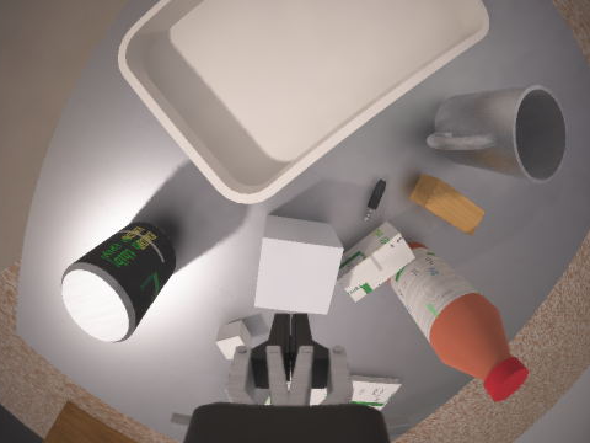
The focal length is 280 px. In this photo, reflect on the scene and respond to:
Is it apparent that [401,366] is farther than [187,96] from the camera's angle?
Yes

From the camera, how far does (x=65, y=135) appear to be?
232 mm

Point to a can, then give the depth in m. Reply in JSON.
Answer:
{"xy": [118, 281], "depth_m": 0.173}

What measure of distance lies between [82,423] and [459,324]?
2697 mm

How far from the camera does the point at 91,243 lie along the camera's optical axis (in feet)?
0.887

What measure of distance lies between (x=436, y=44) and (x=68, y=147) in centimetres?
40.9

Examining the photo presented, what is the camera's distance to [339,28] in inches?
8.61

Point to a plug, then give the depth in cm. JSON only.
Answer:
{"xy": [375, 197], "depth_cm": 26.2}

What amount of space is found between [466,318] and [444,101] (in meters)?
0.209

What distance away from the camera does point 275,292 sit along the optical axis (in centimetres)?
22.6

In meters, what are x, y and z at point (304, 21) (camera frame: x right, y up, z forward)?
(0.008, 0.184, 0.215)

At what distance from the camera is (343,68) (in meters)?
0.231

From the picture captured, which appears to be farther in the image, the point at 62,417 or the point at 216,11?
the point at 62,417

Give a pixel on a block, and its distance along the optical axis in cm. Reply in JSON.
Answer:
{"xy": [298, 265], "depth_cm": 21.9}

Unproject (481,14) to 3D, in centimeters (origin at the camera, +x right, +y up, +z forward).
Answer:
(18.2, 20.3, 18.0)

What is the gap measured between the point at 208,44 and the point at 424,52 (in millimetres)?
210

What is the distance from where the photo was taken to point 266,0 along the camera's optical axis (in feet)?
0.679

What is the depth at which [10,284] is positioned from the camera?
3.750ft

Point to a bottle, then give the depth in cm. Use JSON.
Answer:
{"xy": [459, 323], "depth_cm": 16.6}

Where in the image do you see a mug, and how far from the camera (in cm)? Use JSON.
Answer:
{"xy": [499, 122], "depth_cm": 15.7}

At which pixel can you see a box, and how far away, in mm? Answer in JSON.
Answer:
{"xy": [374, 261], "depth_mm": 251}

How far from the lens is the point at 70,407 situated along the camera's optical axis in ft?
4.685

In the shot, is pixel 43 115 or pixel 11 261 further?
pixel 11 261
